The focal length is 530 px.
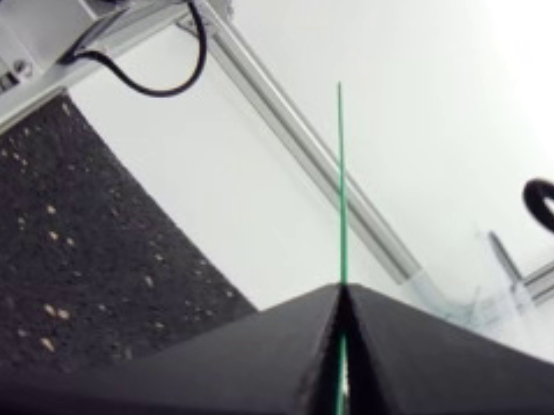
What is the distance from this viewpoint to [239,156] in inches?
23.44

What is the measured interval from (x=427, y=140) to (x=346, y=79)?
0.152 meters

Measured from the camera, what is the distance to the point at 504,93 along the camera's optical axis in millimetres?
701

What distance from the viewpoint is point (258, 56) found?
71.8 centimetres

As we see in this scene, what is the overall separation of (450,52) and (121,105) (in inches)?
18.38

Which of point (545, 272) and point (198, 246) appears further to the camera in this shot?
point (545, 272)

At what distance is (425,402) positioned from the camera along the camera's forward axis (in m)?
0.046

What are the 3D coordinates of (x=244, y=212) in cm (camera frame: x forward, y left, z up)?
(53.6, 3.3, -0.5)

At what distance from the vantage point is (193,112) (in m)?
0.553

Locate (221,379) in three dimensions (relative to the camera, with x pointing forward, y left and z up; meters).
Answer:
(0.054, 0.006, -0.018)

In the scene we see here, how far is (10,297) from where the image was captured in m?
0.243

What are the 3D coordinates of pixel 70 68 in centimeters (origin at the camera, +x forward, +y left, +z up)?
(34.1, 14.7, 9.3)

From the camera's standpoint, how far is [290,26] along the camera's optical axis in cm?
69.6

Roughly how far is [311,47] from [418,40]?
0.149 m

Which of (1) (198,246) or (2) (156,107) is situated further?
(2) (156,107)

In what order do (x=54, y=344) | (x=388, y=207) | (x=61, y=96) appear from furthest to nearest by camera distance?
(x=388, y=207)
(x=61, y=96)
(x=54, y=344)

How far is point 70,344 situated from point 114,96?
0.246 m

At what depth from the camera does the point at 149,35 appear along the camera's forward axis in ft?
1.712

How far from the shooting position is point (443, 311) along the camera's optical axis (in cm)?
58.5

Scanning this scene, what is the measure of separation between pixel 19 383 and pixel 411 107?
738mm

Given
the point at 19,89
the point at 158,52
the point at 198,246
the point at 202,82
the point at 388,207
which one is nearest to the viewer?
the point at 19,89

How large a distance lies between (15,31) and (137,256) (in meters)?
0.167

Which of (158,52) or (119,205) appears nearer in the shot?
(119,205)
